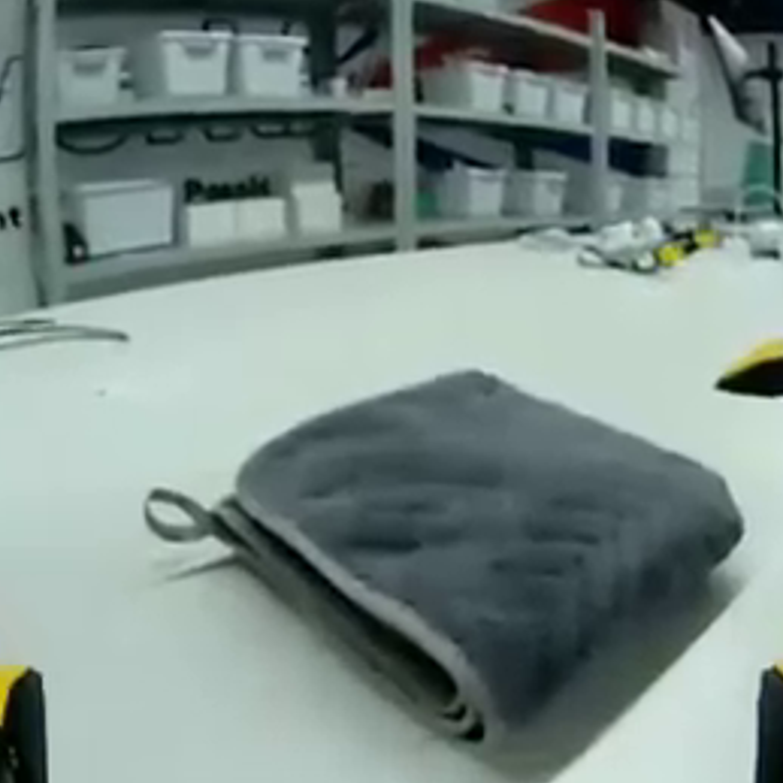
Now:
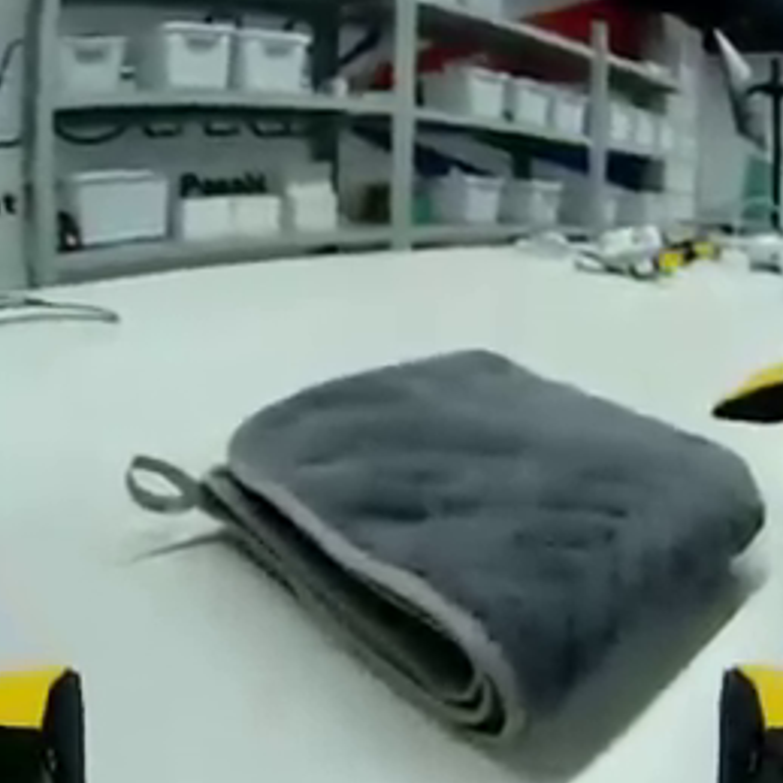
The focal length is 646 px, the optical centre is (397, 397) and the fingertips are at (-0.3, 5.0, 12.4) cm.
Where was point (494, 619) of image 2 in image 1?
[472, 642]
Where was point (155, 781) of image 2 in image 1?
out of view
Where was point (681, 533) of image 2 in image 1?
[650, 555]
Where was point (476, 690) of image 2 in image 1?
[460, 704]
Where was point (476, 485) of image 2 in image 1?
[460, 516]
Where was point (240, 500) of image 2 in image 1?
[249, 530]
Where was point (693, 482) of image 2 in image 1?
[671, 501]
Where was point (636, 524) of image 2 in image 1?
[607, 550]
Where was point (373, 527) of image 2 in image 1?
[368, 558]
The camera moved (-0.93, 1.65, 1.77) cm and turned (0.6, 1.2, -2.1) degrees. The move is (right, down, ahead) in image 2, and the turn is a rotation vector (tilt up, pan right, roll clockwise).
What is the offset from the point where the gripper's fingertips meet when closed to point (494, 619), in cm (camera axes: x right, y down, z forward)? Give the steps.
Same point in image 1: (472, 642)
Lens distortion: small
Corrected for the turn = (472, 642) rotated by (-0.6, -1.2, 2.1) degrees = (449, 652)
Disparity in x = 449 - 494 = -45 px
Pixels from centre = 449 - 397 = 52 px
Depth = (focal length · move right - pixels from centre · move ahead) / disparity = (646 · (-0.93) - 52 · 1.77) / (-45) = (-600.78 - 92.04) / (-45) = -692.82 / (-45) = 15.4 cm
Right of the camera ≈ 2.5 cm
Down from the camera ≈ 5.6 cm
From the fingertips = (right, down, depth) - fingertips = (2.5, 5.6, 15.4) - (-0.3, 5.0, 12.4) = (2.8, 0.6, 3.0) cm
Would the fingertips close on that exact spot? no
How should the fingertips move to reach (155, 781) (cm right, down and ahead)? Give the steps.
Same point in image 1: out of view, so can't triangulate
Depth ≈ 15.0 cm
Right of the camera ≈ -6.8 cm
Down from the camera ≈ 10.9 cm
From the fingertips = (right, down, depth) - fingertips = (-6.8, 10.9, 15.0) - (-0.3, 5.0, 12.4) = (-6.5, 5.9, 2.6) cm
Would the fingertips close on that exact spot? no
